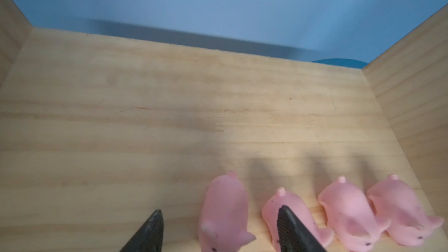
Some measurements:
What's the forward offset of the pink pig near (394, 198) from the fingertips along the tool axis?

Around 3.2 centimeters forward.

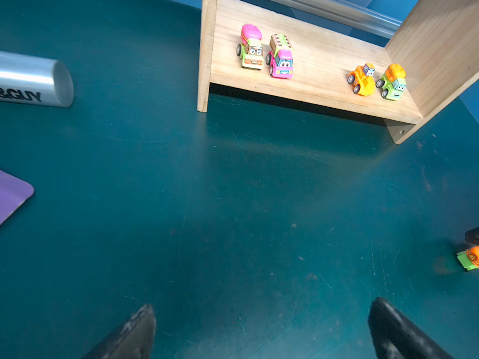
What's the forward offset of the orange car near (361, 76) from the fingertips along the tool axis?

Around 31.0 centimeters forward.

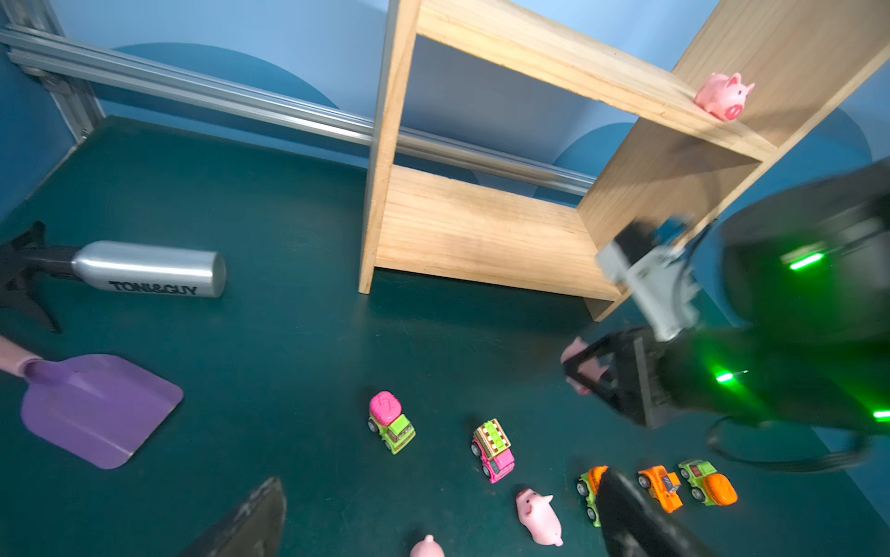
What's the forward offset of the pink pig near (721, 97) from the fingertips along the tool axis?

Around 28.2 centimeters forward.

